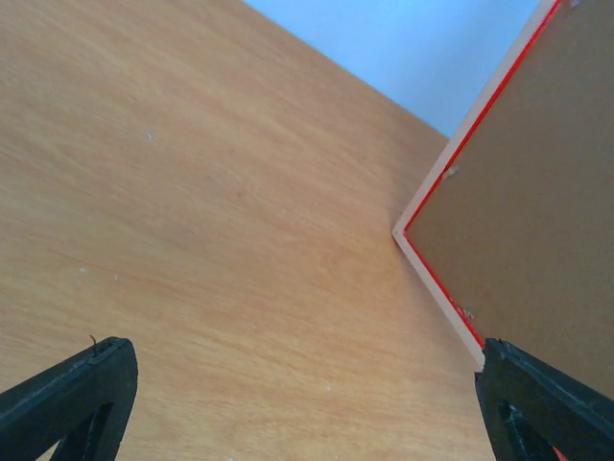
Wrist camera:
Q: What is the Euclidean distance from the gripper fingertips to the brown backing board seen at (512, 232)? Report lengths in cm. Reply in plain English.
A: roughly 32.0 centimeters
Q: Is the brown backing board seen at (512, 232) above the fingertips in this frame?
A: Yes.
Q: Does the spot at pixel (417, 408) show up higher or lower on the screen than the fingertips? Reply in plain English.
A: In the image, the spot at pixel (417, 408) appears lower than the fingertips.
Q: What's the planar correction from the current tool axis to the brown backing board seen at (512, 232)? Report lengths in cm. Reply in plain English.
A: It's 19.0 centimeters right and 8.4 centimeters down.
